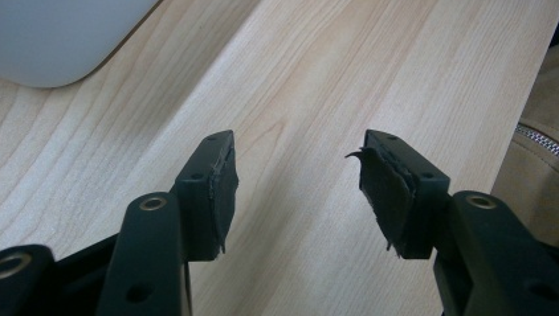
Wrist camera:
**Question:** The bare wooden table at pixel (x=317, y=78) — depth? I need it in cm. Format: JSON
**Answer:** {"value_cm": 16.5}

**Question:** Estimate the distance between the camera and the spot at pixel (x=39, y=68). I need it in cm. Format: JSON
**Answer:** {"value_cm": 12.6}

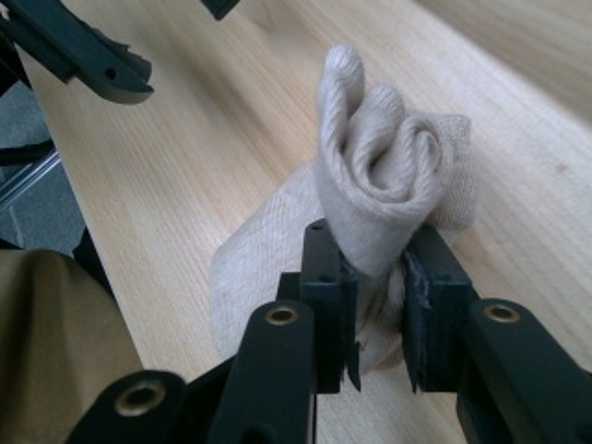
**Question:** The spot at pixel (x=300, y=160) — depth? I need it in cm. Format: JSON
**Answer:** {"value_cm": 16.0}

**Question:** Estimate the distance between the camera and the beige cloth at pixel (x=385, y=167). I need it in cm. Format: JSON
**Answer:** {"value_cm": 7.6}

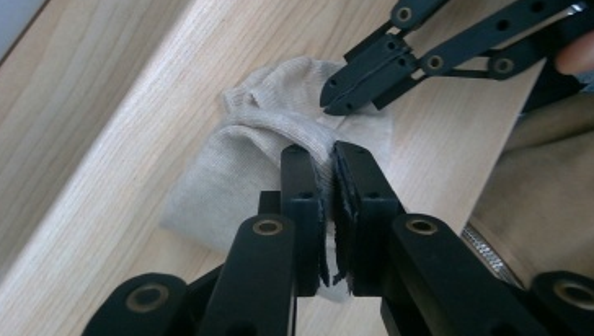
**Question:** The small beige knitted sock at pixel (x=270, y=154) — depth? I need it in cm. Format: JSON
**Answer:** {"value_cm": 11.2}

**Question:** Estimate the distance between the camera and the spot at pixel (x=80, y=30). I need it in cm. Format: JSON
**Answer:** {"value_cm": 14.6}

